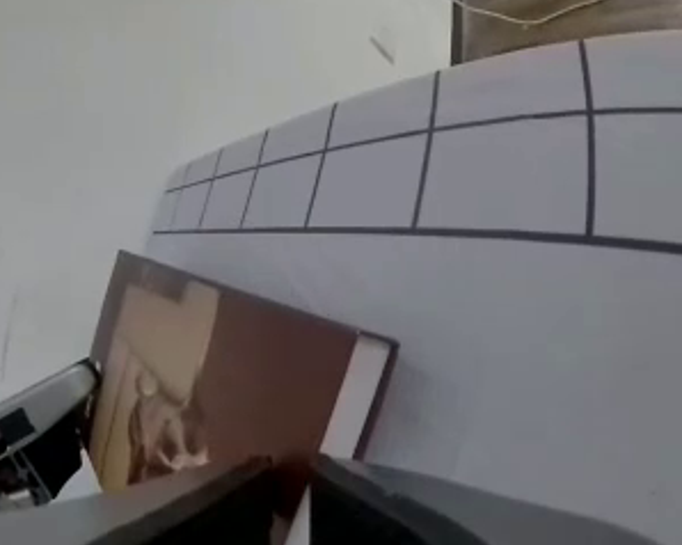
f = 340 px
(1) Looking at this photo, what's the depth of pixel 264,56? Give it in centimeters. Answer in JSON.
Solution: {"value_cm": 47.4}
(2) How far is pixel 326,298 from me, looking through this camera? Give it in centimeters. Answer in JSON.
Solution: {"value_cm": 17.6}
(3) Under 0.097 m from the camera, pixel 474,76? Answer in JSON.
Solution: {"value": false}
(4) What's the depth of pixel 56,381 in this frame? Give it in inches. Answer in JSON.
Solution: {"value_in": 7.2}
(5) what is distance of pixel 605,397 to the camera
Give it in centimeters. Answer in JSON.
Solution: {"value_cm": 9.3}
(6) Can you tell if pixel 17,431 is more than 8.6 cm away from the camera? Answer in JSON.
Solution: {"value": true}
